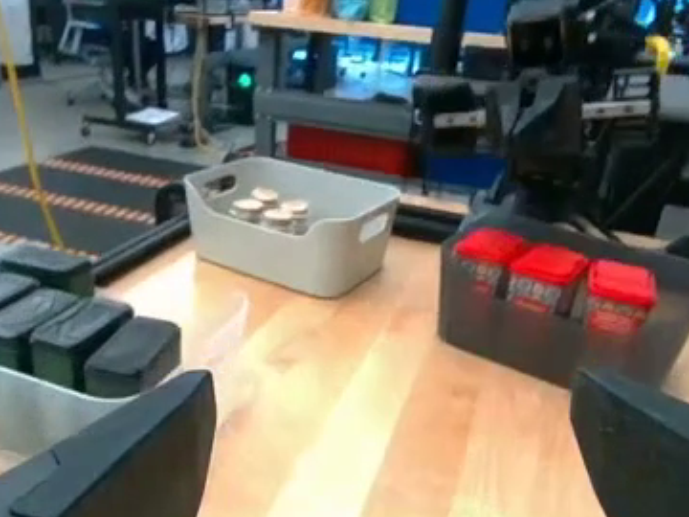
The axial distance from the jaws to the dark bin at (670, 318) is 13 in.
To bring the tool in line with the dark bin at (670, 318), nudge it right.
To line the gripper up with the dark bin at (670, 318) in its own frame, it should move 9 in to the right and 4 in down.
